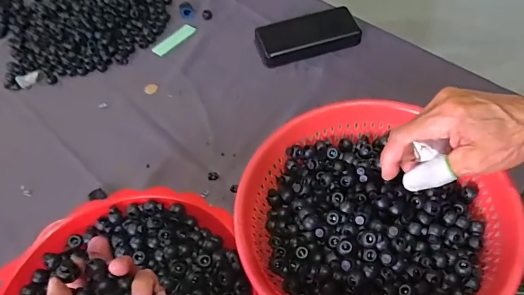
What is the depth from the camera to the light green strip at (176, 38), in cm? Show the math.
Opposite edges: (155, 54), (193, 26)
Real size across the line of sight ≈ 7.8 cm
Apparent size = √((193 − 155)² + (54 − 26)²) = 47 px
Focal length ≈ 390 px
Distance from the camera = focal length × real size / apparent size = 390 × 7.8 / 47 = 64.7 cm
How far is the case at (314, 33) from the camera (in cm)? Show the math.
Opposite edges: (257, 49), (356, 23)
Real size across the line of sight ≈ 16.2 cm
Apparent size = √((356 − 257)² + (49 − 23)²) = 102 px
Distance from the camera = focal length × real size / apparent size = 390 × 16.2 / 102 = 61.9 cm
